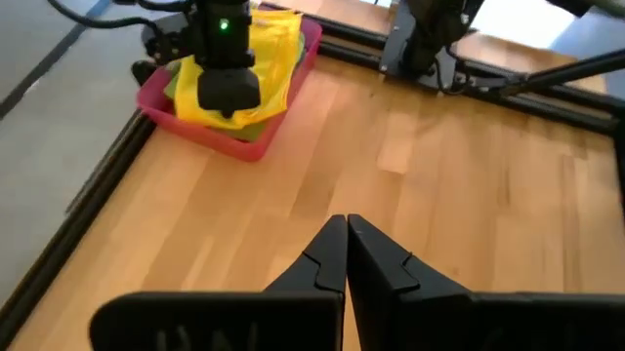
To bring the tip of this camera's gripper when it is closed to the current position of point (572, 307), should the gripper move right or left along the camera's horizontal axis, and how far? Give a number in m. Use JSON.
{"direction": "right", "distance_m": 0.019}

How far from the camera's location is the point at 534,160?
1.658 feet

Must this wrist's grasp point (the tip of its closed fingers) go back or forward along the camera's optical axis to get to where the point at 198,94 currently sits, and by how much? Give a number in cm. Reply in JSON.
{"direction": "forward", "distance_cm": 25.9}

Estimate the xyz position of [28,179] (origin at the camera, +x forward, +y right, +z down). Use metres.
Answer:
(1.342, -1.231, 0.006)

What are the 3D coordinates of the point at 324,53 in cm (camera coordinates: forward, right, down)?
(57.4, 1.7, -22.8)

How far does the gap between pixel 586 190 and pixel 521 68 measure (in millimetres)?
253

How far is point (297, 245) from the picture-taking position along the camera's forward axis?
16.45 inches

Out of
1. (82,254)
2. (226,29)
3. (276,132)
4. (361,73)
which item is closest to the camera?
(226,29)

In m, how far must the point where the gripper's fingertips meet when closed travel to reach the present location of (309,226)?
0.325

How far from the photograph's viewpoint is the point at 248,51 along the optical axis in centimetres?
37.2

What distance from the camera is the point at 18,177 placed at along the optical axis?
4.408ft

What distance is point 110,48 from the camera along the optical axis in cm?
172.3

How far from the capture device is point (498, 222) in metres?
0.452

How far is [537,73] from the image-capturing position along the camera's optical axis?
0.491 m

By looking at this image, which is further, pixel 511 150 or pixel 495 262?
pixel 511 150

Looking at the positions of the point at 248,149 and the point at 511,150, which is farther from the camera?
the point at 511,150

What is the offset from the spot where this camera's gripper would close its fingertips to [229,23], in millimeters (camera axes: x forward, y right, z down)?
(227, -102, -185)

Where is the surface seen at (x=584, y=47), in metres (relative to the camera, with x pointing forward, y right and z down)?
(0.635, 0.546, -0.267)

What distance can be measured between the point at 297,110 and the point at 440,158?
0.241m

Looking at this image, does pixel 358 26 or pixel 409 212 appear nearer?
pixel 409 212

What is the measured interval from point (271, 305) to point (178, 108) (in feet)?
1.421

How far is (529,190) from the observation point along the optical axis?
1.573ft

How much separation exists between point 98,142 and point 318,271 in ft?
5.624

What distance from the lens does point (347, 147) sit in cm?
49.2

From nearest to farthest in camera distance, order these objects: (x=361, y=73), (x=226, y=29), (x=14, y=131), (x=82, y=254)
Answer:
(x=226, y=29), (x=82, y=254), (x=361, y=73), (x=14, y=131)

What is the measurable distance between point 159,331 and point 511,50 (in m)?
0.756

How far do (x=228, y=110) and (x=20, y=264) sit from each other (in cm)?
134.7
